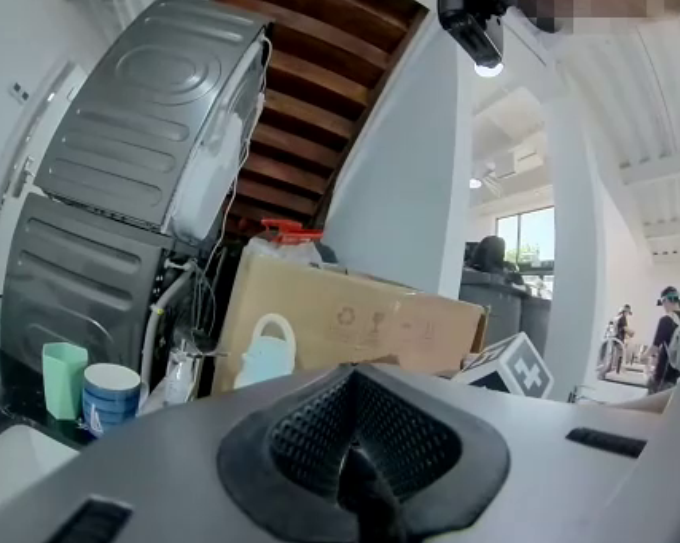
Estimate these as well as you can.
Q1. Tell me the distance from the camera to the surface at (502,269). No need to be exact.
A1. Roughly 1.0 m

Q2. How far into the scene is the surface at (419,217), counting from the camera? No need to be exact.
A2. Roughly 0.9 m

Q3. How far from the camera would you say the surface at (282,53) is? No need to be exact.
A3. Roughly 1.2 m

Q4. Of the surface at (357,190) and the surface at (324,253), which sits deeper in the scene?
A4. The surface at (357,190)

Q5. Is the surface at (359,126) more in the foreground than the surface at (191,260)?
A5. No

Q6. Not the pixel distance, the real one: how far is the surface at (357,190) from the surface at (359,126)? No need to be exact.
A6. Roughly 0.5 m

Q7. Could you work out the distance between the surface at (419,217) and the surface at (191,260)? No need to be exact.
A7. Roughly 0.9 m

